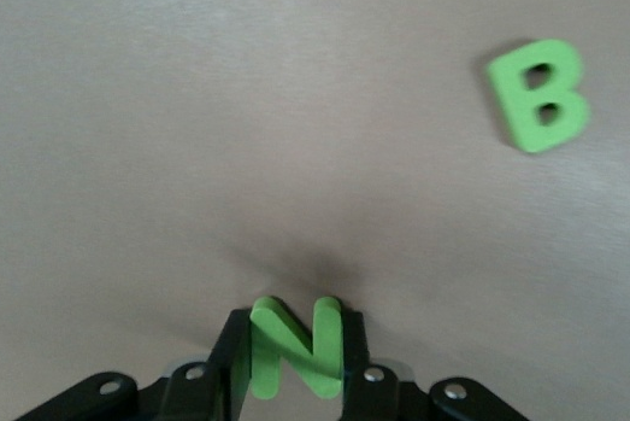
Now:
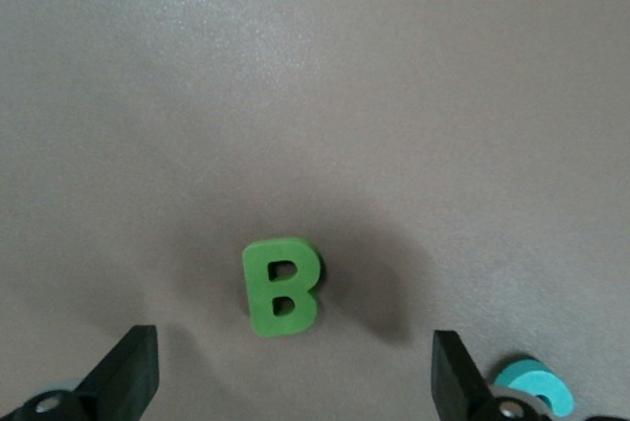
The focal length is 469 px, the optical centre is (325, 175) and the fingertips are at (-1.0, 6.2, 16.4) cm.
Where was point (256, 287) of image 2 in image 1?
[513, 100]
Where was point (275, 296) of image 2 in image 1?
[536, 105]
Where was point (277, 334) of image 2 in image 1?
[553, 143]
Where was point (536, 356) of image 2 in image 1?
out of view
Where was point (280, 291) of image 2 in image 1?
[540, 98]
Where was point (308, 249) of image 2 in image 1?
[564, 45]
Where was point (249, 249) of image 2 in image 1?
[497, 62]
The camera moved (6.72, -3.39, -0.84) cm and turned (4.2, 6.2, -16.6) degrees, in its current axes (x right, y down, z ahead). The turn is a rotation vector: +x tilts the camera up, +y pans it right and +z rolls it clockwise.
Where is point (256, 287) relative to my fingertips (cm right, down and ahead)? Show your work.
Same point in image 1: (513, 100)
Lens distortion: small
Without the rotation = (513, 100) rotated by (-4.2, -6.2, 16.6) degrees = (464, 184)
Shift in x = 464 - 256 = 208 px
Pixels from centre = 464 - 325 = 139 px
Depth = (focal length × move right - pixels from centre × move ahead) / shift = (469 × 6.72 - 139 × (-0.84)) / 208 = (3151.68 - (-116.76)) / 208 = 3268.44 / 208 = 15.7 cm
Right of the camera = (x - centre x) × depth / focal length = (256 - 325) × 15.7 / 469 = -2.3 cm
Down from the camera = (y - centre y) × depth / focal length = (287 - 175) × 15.7 / 469 = 3.7 cm
Offset = (right, down, depth) - fingertips = (-2.3, 3.7, 15.7) - (-1.0, 6.2, 16.4) = (-1.3, -2.5, -0.7) cm
Between the fingers? no
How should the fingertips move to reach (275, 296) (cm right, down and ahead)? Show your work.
Same point in image 1: (536, 105)
Lens distortion: small
Without the rotation = (536, 105) rotated by (-4.2, -6.2, 16.6) degrees = (483, 195)
Shift in x = 483 - 275 = 208 px
Pixels from centre = 483 - 325 = 158 px
Depth = (focal length × move right - pixels from centre × move ahead) / shift = (469 × 6.72 - 158 × (-0.84)) / 208 = (3151.68 - (-132.72)) / 208 = 3284.4 / 208 = 15.8 cm
Right of the camera = (x - centre x) × depth / focal length = (275 - 325) × 15.8 / 469 = -1.7 cm
Down from the camera = (y - centre y) × depth / focal length = (296 - 175) × 15.8 / 469 = 4.1 cm
Offset = (right, down, depth) - fingertips = (-1.7, 4.1, 15.8) - (-1.0, 6.2, 16.4) = (-0.7, -2.1, -0.6) cm
Between the fingers? no
